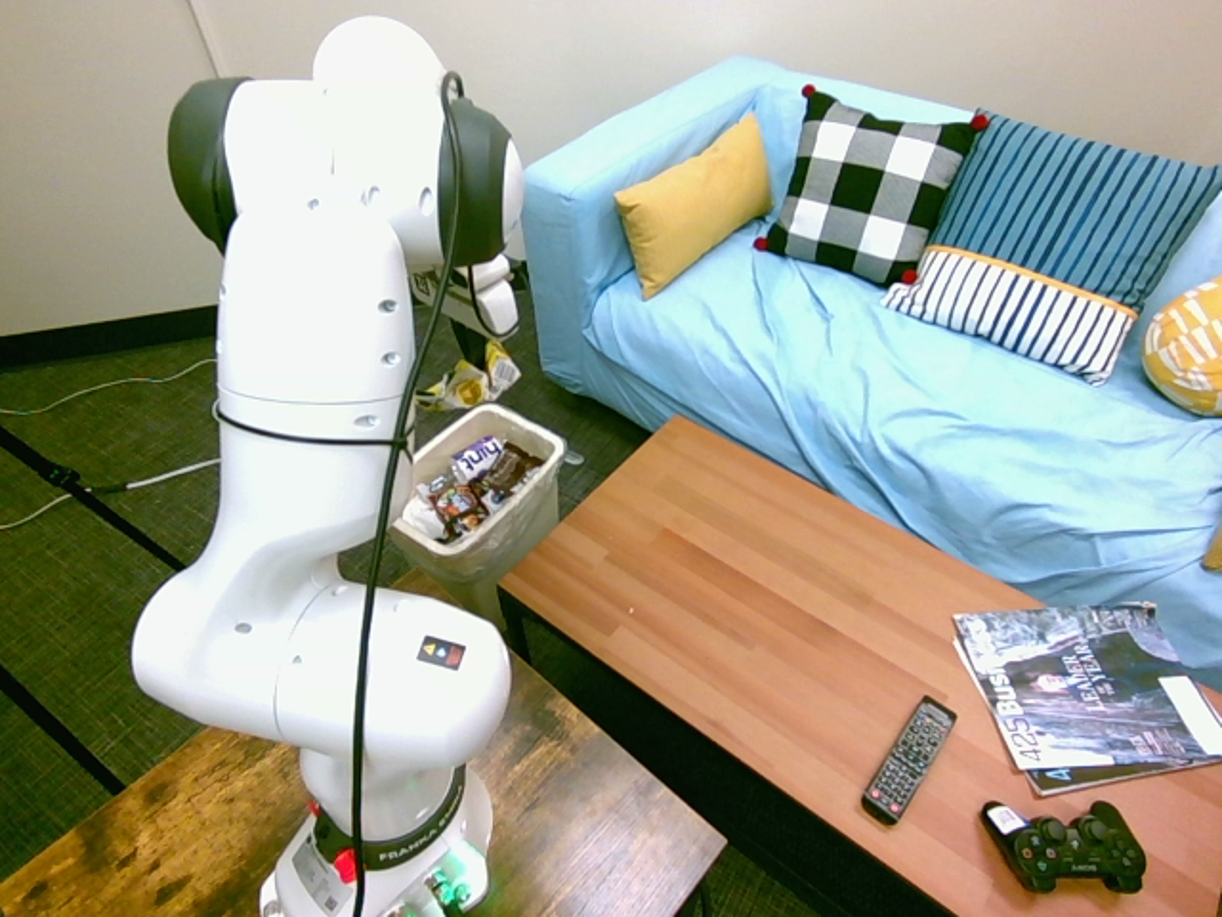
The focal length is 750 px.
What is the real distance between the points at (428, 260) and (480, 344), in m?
0.232
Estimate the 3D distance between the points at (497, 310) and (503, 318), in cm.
1.5
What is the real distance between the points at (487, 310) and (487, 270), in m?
0.051
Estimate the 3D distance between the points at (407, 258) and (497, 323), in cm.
15.9
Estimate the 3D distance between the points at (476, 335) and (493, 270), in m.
0.142
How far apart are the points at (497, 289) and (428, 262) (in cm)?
11.4
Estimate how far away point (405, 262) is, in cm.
86.2
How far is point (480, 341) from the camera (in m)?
1.086
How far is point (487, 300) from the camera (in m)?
0.960
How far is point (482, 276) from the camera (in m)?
0.945
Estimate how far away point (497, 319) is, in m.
0.980
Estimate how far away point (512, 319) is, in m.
0.997
